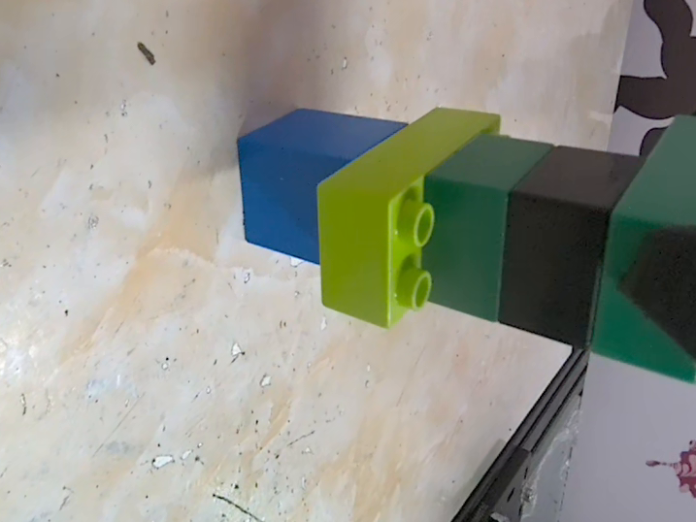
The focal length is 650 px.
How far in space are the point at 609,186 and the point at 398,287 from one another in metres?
0.047

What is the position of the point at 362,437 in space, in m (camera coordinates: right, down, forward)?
(0.003, 0.075, 0.310)

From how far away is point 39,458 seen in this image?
14.5cm

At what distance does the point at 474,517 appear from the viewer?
1.642 ft

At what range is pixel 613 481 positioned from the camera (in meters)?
0.801

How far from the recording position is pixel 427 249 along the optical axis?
6.36 inches

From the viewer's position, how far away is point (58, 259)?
0.449 feet

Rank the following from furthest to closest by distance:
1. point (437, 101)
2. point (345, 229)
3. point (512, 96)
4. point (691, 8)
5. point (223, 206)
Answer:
point (691, 8)
point (512, 96)
point (437, 101)
point (223, 206)
point (345, 229)

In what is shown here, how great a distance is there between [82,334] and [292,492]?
0.139m

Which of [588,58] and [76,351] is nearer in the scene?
[76,351]

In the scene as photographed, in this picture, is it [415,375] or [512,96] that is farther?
[512,96]

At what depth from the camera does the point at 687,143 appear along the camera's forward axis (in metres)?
0.171

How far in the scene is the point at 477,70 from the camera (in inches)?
13.02

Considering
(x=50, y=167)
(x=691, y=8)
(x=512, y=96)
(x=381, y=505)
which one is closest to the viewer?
(x=50, y=167)

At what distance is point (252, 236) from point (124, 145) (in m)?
0.055

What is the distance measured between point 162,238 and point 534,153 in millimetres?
92

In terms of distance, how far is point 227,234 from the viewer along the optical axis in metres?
0.189

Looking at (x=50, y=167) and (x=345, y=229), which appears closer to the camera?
(x=50, y=167)

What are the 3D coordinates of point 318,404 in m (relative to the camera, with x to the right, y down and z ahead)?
(-0.014, 0.053, 0.266)

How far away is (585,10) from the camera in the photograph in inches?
18.51

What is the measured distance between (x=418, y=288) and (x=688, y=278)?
5.3 centimetres

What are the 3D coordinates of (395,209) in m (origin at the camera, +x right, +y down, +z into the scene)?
(0.009, -0.011, 0.148)

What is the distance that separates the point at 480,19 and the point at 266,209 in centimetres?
18.2
